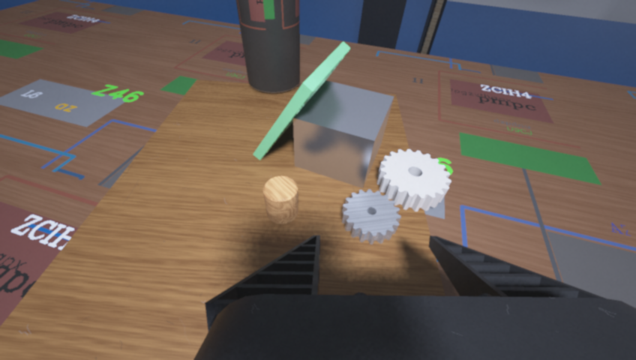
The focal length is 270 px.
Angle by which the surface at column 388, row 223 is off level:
1°
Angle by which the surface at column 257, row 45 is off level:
90°
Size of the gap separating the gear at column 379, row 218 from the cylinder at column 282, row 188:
3.4 centimetres
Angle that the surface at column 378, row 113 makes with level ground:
0°
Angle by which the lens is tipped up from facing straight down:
43°
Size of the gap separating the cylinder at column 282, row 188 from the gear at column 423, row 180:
7.2 centimetres
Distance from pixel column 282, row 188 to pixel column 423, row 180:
11.4 centimetres
